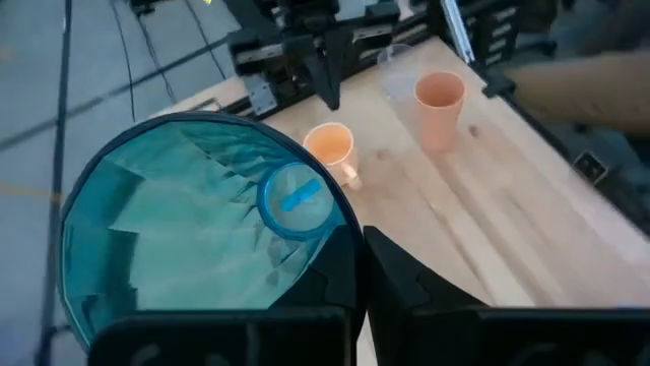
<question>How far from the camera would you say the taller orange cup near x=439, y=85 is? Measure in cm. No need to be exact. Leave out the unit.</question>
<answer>53</answer>
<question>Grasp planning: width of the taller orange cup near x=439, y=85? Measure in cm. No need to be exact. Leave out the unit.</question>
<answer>7</answer>
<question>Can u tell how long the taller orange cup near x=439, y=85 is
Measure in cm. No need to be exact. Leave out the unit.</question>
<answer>14</answer>
